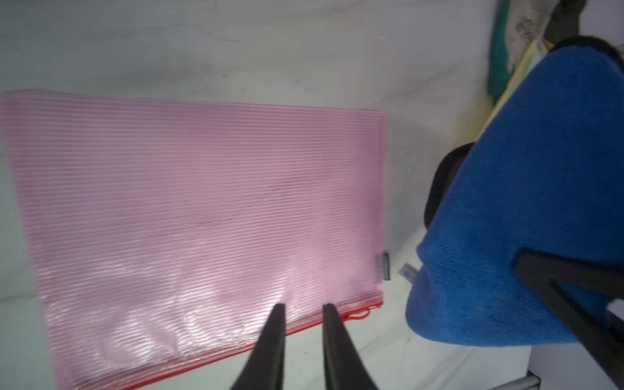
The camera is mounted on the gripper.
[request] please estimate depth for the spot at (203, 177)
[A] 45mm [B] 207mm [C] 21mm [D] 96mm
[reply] B
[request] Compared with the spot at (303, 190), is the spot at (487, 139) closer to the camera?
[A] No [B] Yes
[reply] B
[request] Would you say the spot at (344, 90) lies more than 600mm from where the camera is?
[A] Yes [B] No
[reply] B
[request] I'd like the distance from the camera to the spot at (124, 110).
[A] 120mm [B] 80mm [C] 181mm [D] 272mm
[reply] C
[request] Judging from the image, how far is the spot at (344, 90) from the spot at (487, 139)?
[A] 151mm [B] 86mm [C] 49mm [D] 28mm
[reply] A
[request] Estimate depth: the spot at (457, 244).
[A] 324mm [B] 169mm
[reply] B
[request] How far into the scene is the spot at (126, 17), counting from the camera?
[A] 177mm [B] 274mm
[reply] A
